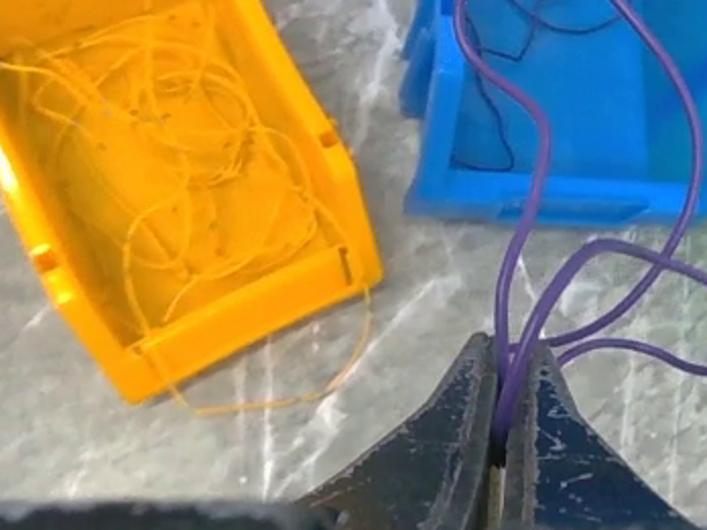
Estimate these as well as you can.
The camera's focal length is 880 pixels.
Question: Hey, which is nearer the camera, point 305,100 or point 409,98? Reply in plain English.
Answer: Point 305,100 and point 409,98 differ in depth, and the closer of them is point 305,100.

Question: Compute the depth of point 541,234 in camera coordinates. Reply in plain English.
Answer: The camera is separated from point 541,234 by 17.8 inches.

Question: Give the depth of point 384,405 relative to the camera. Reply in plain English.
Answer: The distance from the camera to point 384,405 is 16.9 inches.

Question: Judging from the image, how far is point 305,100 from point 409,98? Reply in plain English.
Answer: From point 305,100 to point 409,98 it is 2.9 inches.

